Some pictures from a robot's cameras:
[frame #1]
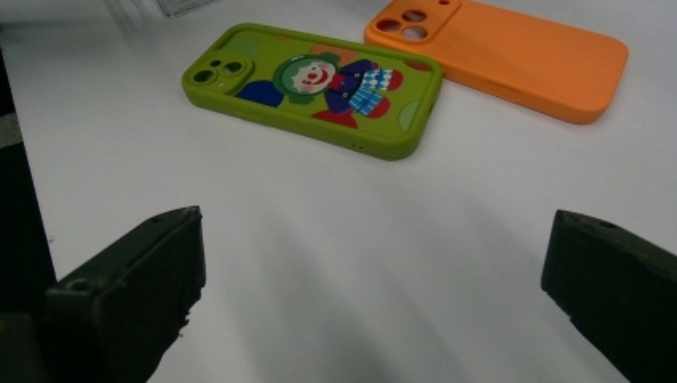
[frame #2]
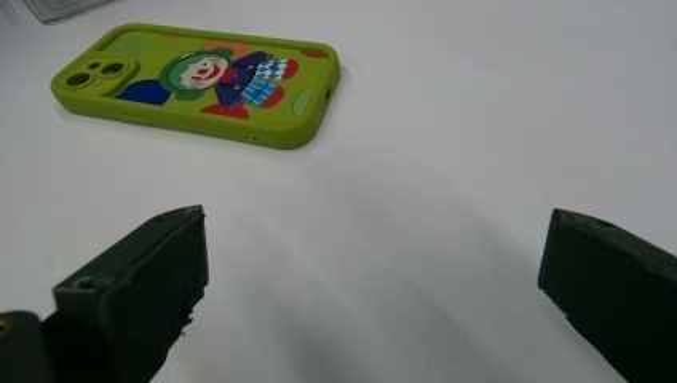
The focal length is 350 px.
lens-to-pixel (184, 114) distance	7 inches
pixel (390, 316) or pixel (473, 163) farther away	pixel (473, 163)
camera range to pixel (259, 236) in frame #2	6 inches
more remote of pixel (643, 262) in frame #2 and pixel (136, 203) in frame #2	pixel (136, 203) in frame #2
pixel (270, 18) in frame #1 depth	11 inches
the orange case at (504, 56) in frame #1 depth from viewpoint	8 inches
